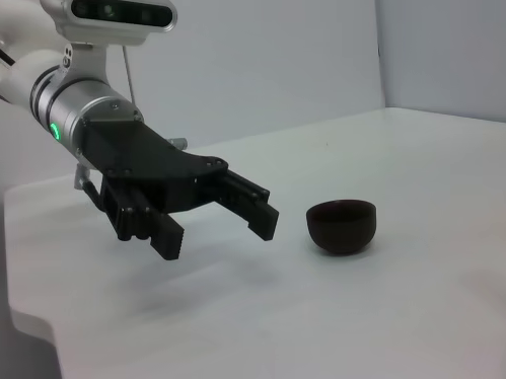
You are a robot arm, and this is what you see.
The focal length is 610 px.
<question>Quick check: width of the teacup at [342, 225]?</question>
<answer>Approximately 1.9 inches.</answer>
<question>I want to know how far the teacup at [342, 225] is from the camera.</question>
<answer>Around 17.1 inches.</answer>
